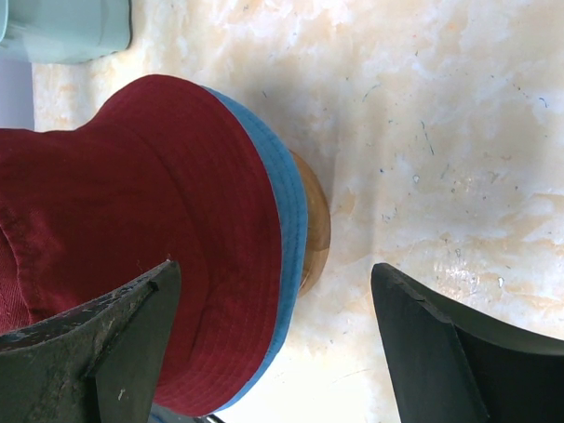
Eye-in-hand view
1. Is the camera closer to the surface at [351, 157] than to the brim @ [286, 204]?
no
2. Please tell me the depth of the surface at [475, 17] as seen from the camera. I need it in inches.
8.6 inches
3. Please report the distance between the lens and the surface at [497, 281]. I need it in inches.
8.8 inches
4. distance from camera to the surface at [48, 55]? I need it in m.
0.435 metres
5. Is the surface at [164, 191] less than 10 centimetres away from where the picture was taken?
no
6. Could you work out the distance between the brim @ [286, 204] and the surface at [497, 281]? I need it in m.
0.141 metres
